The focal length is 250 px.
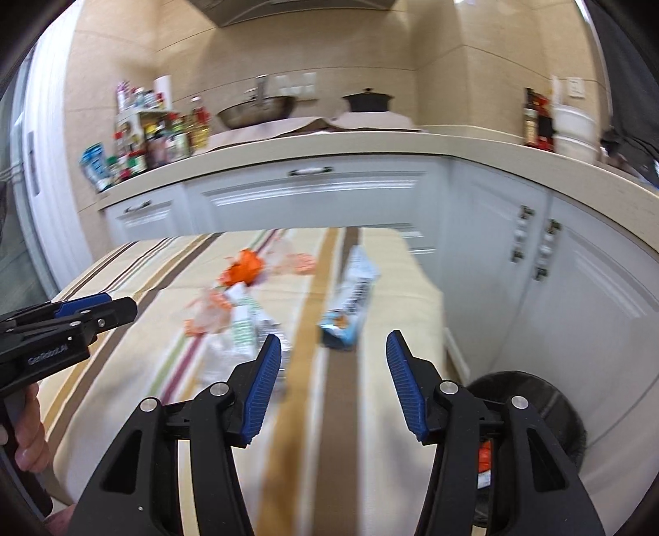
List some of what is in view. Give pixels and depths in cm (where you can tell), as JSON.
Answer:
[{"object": "plastic bag", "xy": [223, 359], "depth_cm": 20.5}, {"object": "orange scrap", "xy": [243, 266], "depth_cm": 29.4}, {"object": "packet", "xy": [243, 326], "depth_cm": 22.4}, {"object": "tabletop", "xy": [363, 412], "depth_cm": 15.8}, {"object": "black bin", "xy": [562, 420]}, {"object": "snack bag", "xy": [350, 305], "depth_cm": 22.5}]

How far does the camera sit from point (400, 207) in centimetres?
71.9

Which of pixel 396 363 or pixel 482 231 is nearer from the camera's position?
pixel 396 363

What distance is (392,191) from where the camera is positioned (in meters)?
0.69

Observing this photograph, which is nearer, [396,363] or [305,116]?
[396,363]

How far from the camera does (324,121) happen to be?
0.62 meters

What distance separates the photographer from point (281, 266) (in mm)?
330

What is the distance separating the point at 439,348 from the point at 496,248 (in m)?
0.43

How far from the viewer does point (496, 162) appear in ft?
1.35

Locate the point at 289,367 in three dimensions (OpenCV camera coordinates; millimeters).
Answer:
(-36, 74, 198)

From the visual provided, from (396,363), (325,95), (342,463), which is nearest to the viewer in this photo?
(396,363)

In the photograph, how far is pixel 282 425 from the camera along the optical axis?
5.99 inches

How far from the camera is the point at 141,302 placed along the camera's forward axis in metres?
0.29

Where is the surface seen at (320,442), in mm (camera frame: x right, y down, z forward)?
(-8, 108, 140)

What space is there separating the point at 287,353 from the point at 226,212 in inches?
24.26

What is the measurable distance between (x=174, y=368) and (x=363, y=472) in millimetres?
188

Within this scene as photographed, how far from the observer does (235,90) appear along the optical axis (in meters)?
0.91

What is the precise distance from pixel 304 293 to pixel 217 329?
0.11 meters
